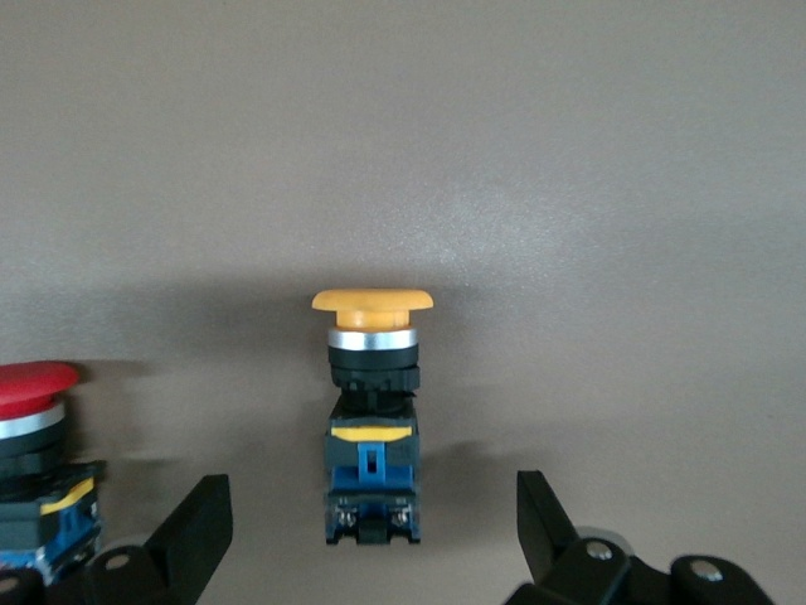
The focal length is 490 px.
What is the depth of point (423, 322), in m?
0.18
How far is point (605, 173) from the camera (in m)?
0.18
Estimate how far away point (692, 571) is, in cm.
9.5
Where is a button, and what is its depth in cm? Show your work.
Pixel: (372, 417)
Opposite edges: (373, 289), (373, 543)
Size in the image = 543 - 289 = 254 px
True size: about 8.1 cm
Depth = focal length * true size / size in the image = 490 * 8.1 / 254 = 15.6 cm
